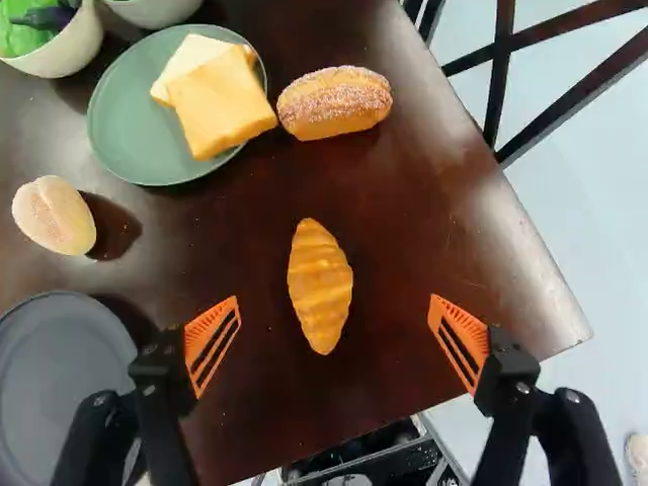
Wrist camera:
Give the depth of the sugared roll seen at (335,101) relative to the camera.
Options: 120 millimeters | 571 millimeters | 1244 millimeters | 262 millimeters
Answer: 262 millimeters
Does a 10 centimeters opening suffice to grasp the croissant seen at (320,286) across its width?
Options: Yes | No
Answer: Yes
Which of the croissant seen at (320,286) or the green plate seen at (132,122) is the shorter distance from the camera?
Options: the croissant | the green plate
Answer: the croissant
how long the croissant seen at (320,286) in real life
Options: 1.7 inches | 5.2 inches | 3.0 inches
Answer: 5.2 inches
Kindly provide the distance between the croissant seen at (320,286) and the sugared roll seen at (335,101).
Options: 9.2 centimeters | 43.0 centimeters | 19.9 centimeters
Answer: 19.9 centimeters
